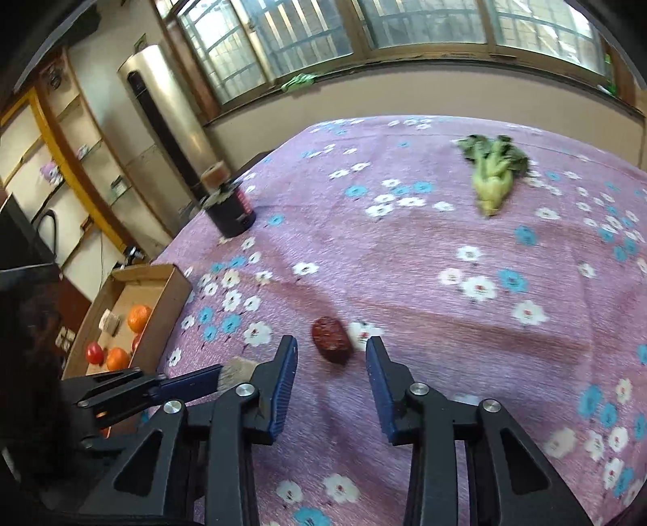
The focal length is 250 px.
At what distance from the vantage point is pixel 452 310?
0.152 meters

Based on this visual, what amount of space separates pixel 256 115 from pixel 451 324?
5.571 feet

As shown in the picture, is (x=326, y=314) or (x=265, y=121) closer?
(x=326, y=314)

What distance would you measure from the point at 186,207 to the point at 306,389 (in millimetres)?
2241

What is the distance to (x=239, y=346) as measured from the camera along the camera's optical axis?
190mm

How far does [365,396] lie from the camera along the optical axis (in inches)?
5.36

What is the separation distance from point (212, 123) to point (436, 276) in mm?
2092

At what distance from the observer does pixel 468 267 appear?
16.9 cm

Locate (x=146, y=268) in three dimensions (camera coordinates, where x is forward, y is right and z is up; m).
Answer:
(0.259, -0.237, 0.013)

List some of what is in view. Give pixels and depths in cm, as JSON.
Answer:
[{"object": "dark red wrinkled fruit", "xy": [330, 339], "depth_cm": 15.1}, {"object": "tall silver appliance", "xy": [162, 121], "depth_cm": 117.3}]

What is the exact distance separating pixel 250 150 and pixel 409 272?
5.982 ft

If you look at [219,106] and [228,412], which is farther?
[219,106]

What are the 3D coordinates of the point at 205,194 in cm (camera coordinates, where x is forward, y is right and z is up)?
(166.7, -95.5, 64.6)

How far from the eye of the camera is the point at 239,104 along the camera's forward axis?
141.1cm

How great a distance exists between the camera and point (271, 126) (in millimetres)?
1352

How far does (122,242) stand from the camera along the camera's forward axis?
142.7 cm

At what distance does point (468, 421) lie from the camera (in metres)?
0.063

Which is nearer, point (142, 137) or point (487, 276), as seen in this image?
point (487, 276)
